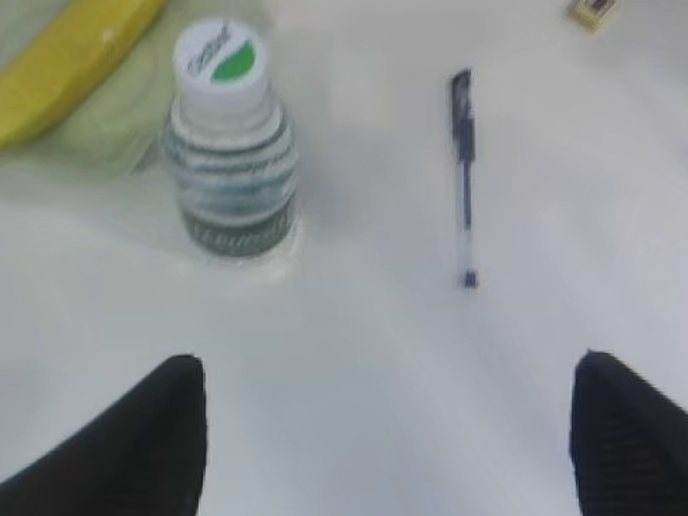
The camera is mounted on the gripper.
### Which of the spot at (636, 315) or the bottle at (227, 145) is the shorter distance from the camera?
The bottle at (227, 145)

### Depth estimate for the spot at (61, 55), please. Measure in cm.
37.9 centimetres

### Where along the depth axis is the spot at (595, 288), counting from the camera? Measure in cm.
41.2 centimetres

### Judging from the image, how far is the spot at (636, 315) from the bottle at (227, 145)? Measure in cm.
26.9 centimetres

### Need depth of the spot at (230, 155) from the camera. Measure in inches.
10.9 inches

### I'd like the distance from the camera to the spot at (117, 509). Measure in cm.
8.8 centimetres

